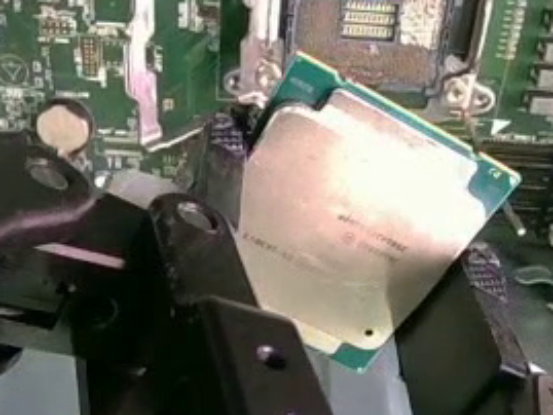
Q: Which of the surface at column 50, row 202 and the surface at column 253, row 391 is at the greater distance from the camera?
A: The surface at column 50, row 202 is the more distant one.
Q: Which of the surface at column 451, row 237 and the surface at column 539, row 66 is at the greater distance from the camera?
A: The surface at column 539, row 66 is the more distant one.
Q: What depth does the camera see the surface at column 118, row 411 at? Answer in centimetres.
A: Maybe 10.4 cm.
